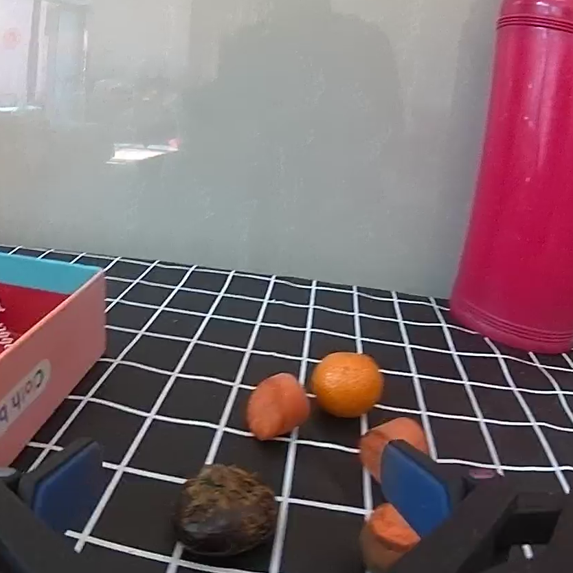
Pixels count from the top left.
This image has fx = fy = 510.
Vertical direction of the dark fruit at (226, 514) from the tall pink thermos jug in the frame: down
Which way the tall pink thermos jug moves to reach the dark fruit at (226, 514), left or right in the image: left.
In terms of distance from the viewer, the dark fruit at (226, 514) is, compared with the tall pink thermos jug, closer.
